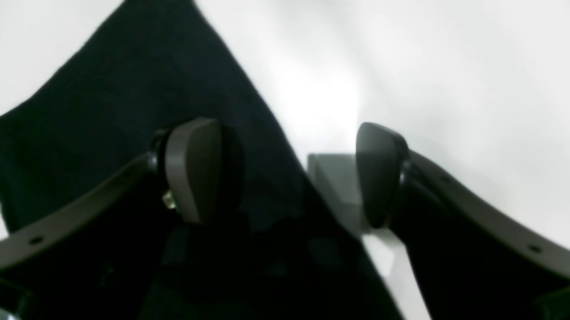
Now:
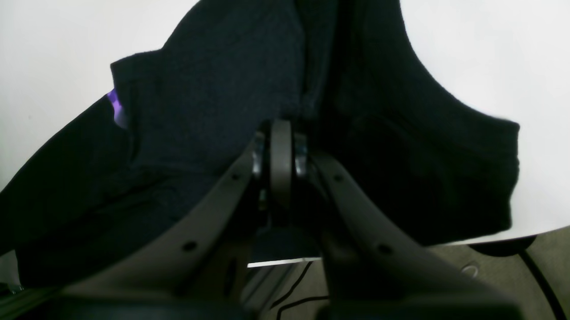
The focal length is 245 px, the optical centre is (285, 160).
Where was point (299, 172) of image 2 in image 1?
moved
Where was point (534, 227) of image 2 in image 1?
out of view
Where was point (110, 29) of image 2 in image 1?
out of view
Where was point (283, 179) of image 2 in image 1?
moved
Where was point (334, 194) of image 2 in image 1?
on the gripper
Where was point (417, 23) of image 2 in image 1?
out of view
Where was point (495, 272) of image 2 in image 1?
out of view
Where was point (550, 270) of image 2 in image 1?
out of view
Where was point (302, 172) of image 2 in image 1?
moved
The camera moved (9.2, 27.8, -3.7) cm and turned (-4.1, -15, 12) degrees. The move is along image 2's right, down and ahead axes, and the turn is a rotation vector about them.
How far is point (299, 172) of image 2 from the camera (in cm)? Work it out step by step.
Match in image 1: it moved, so can't triangulate
Estimated depth ≈ 9.6 cm
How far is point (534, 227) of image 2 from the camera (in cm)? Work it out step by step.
Match in image 1: out of view, so can't triangulate
Estimated depth ≈ 13.9 cm
